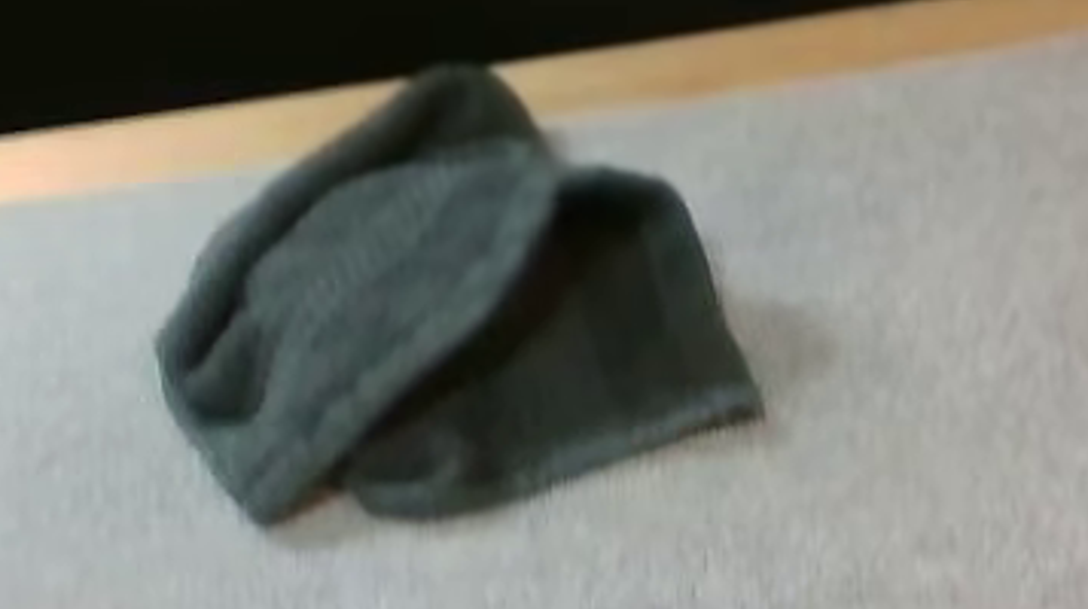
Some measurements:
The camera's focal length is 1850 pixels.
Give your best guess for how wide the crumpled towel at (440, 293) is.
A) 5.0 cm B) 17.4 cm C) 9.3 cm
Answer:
B
